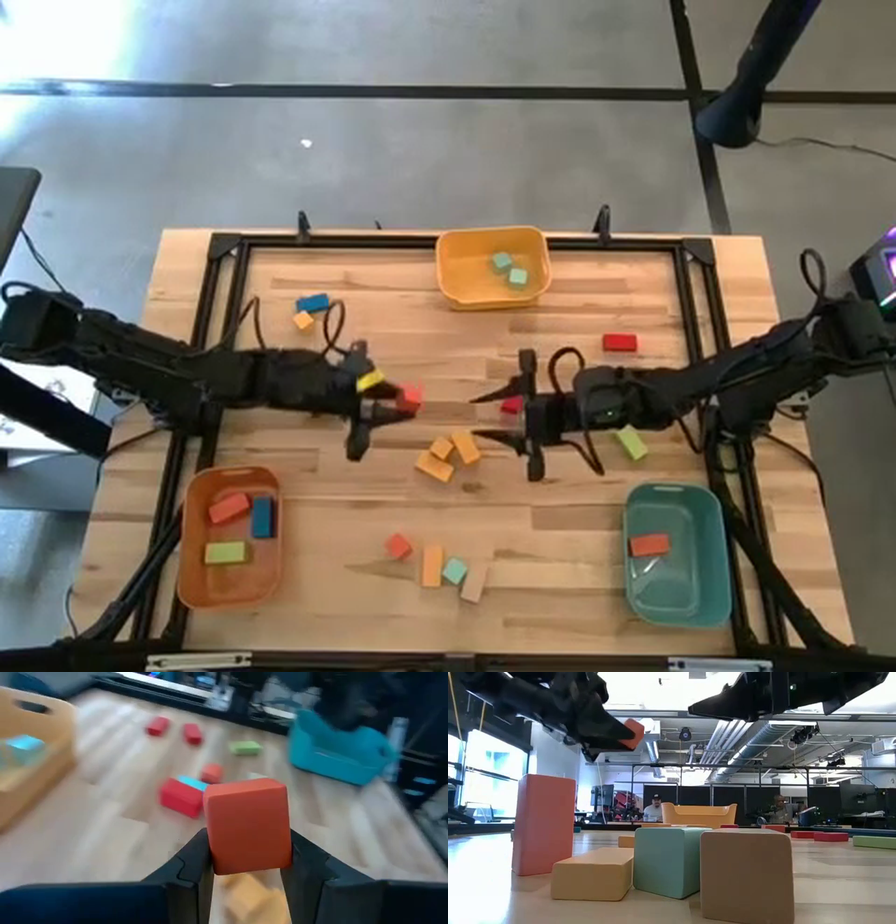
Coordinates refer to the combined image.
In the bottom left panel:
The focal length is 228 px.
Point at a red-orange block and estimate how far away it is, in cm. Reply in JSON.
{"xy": [249, 828], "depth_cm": 8.0}
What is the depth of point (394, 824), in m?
0.403
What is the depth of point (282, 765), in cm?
47.3
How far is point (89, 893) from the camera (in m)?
0.035
